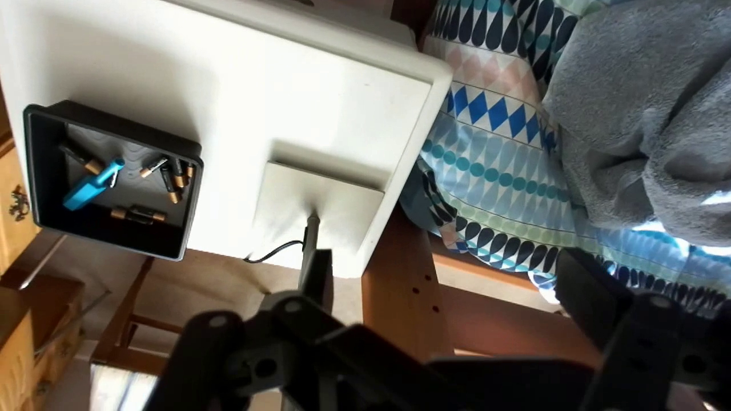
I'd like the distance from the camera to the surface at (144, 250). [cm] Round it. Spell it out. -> fifty-four centimetres
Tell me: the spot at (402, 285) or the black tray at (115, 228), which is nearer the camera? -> the black tray
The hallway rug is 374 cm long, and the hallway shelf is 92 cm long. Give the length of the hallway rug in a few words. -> 374 cm
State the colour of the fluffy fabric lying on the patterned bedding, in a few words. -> Grey
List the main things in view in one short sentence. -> There is a white tabletop with a black tray of batteries and a blue object, a metal pole on a flat base, patterned bedding, a fluffy blanket and some wooden furniture.
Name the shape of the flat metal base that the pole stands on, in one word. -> Square
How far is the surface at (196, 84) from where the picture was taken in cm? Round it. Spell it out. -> forty-six centimetres
